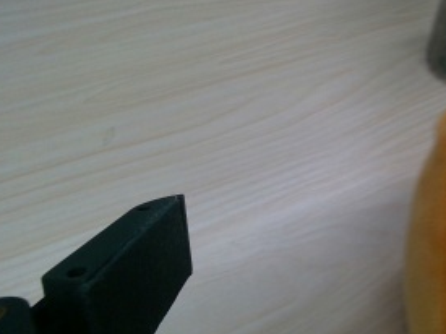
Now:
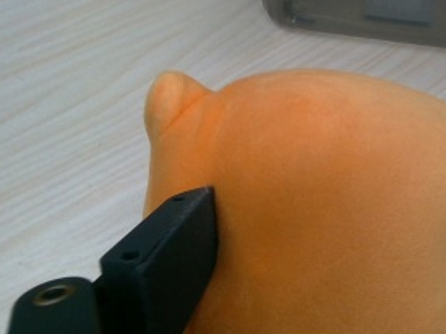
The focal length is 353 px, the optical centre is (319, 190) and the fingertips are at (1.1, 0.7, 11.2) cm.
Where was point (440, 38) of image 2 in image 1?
out of view
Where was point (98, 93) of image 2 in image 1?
[287, 109]
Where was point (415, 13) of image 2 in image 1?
out of view
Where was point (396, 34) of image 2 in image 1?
out of view
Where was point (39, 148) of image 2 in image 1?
[241, 147]
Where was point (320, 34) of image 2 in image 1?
out of view
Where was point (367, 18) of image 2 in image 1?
out of view
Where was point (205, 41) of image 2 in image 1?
[374, 80]
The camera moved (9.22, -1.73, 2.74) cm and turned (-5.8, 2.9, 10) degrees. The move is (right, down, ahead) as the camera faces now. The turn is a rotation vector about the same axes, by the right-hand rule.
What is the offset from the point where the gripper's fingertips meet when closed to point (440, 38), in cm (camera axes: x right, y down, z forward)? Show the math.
Match in image 1: out of view, so can't triangulate
Estimated depth ≈ 24.4 cm
Right of the camera ≈ 8.4 cm
Down from the camera ≈ -10.7 cm
From the fingertips = (right, down, depth) - fingertips = (8.4, -10.7, 24.4) - (1.1, 0.7, 11.2) = (7.3, -11.4, 13.2) cm
Is that point where the fingertips would close? no
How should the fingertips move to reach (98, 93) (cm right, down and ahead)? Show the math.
Match in image 1: (287, 109)
Lens distortion: small
With the camera's turn undone = (287, 109) rotated by (5.8, -2.9, -10) degrees = (251, 79)
Disparity in x = 251 - 98 = 153 px
Pixels from centre = 251 - 319 = -68 px
Depth = (focal length × move right - pixels from centre × move ahead) / disparity = (353 × 9.22 - (-68) × 2.74) / 153 = (3254.66 - (-186.32)) / 153 = 3440.98 / 153 = 22.5 cm
Right of the camera ≈ -14.3 cm
Down from the camera ≈ -6.3 cm
From the fingertips = (right, down, depth) - fingertips = (-14.3, -6.3, 22.5) - (1.1, 0.7, 11.2) = (-15.4, -7.0, 11.3) cm
Is that point where the fingertips would close? no
